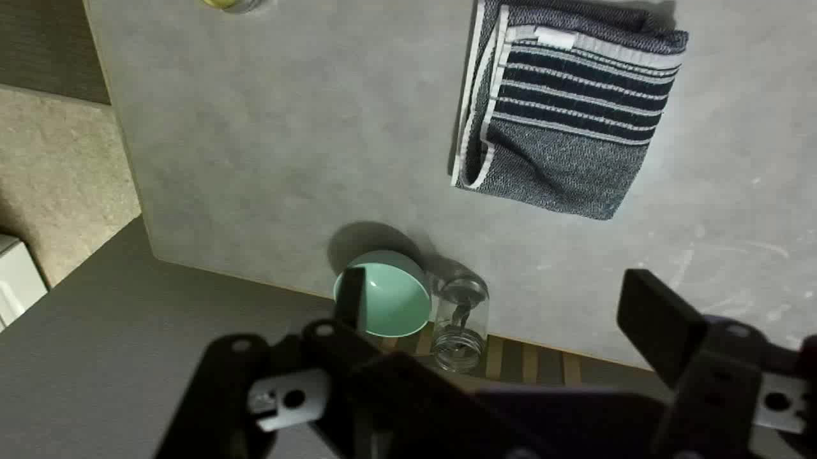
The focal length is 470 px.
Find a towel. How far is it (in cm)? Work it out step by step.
Position in the image: (574, 62)
Opposite edges: (465, 87), (658, 121)
Span in the image = √((658 − 465)² + (121 − 87)²) = 196 px
Actual span ≈ 21.5 cm
Distance = focal length × actual span ÷ span in the image = 470 × 21.5 ÷ 196 = 51.6 cm
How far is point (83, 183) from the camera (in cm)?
180.0
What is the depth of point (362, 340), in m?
0.111
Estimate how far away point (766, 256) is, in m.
0.622
